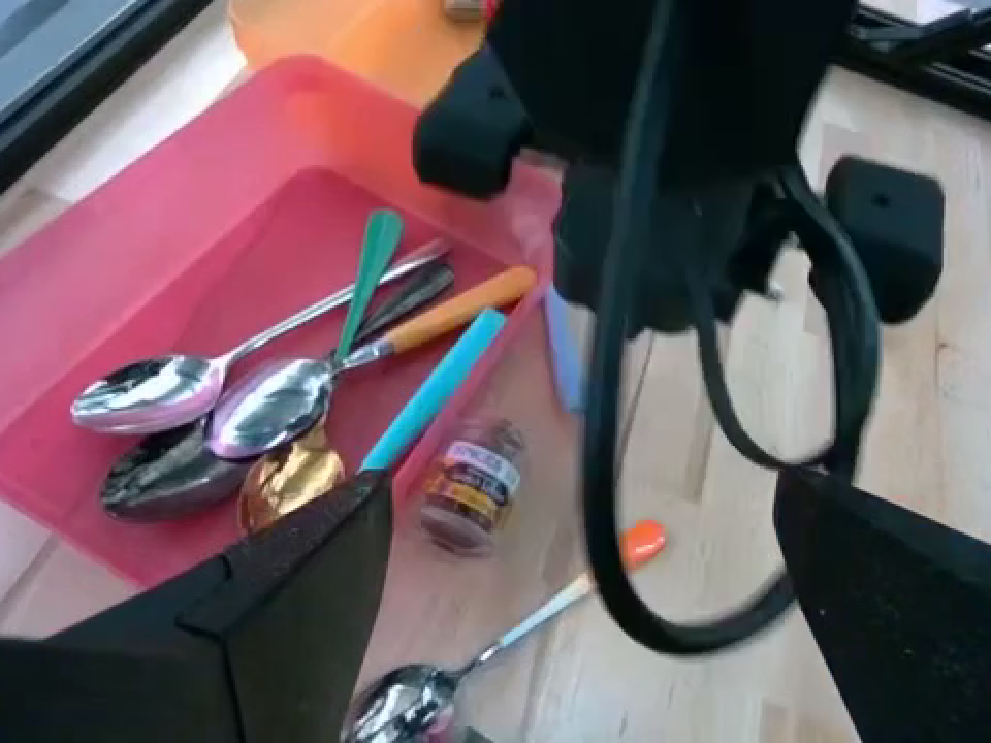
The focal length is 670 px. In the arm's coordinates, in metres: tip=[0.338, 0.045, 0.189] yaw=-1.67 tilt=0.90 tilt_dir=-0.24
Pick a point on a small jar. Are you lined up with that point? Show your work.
Small jar: pixel (473, 479)
Spot straight below the gripper: (470, 668)
Offset right in the picture ≈ -0.005 m
Offset up in the picture ≈ 0.069 m
Picture right, in the arm's axes = (cos(yaw), sin(yaw)) = (cos(-1.67), sin(-1.67)) = (-0.099, -0.995)
Picture up, in the arm's axes = (-sin(yaw), cos(yaw)) = (0.995, -0.099)
Move = offset right × picture right + offset up × picture up = -0.005 × (-0.099, -0.995) + 0.069 × (0.995, -0.099) = (0.069, -0.002) m
Target = tip + move = (0.338, 0.045) + (0.069, -0.002) = (0.407, 0.043) m
Distance to move = √(0.069² + (-0.002)²) = 0.069 m
Lined up (within 0.02 m)? 0.069 ≥ 0.02, so no
